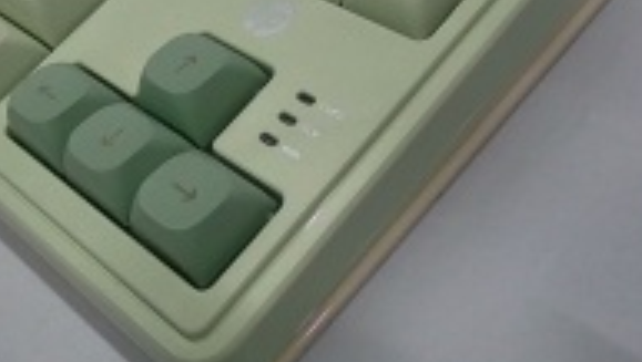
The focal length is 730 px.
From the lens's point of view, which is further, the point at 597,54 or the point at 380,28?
the point at 597,54

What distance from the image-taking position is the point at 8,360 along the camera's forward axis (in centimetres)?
13.2

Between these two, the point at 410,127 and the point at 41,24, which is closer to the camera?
the point at 410,127

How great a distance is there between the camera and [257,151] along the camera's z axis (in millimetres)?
121

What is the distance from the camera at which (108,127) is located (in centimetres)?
12.1

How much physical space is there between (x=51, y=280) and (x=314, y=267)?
5.9 cm

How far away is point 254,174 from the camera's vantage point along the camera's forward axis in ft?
0.389

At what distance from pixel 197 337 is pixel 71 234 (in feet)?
0.099

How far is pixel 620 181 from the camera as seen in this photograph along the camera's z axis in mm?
134

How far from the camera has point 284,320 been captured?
0.114 meters

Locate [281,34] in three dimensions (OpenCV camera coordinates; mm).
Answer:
(-8, -27, 133)

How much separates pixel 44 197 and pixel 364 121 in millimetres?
57

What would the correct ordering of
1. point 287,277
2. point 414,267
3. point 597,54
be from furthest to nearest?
point 597,54
point 414,267
point 287,277

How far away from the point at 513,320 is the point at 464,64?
44mm

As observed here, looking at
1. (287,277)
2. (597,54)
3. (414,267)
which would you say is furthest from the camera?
(597,54)

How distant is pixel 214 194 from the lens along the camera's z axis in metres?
0.111

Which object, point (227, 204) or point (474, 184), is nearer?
point (227, 204)

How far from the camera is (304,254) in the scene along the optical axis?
4.40 inches

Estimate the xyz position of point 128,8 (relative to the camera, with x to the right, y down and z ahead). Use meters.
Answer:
(-0.039, -0.035, 0.145)

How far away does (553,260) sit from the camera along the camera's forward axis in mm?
128

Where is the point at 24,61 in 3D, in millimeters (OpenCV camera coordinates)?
(-60, -24, 142)

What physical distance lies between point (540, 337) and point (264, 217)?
50 mm

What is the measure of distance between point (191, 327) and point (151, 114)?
0.042 meters
